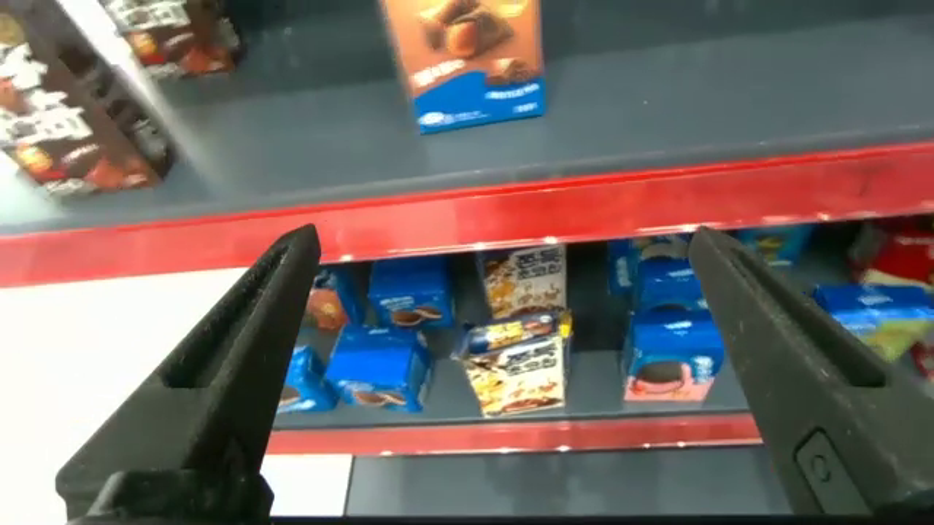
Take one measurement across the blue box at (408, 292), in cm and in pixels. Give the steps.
Real size ≈ 11.4 cm
Edge pixels: (369, 295), (449, 290)
Size in the image = √((449 - 369)² + (295 - 290)²) = 80 px
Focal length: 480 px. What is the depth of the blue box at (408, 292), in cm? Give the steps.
Distance from the camera = focal length · real size / size in the image = 480 · 11.4 / 80 = 68.4 cm
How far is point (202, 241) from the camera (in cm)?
33.3
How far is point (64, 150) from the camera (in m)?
0.322
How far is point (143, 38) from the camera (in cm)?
42.5
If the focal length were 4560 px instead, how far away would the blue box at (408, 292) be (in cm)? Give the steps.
Distance from the camera = focal length · real size / size in the image = 4560 · 11.4 / 80 = 649.8 cm
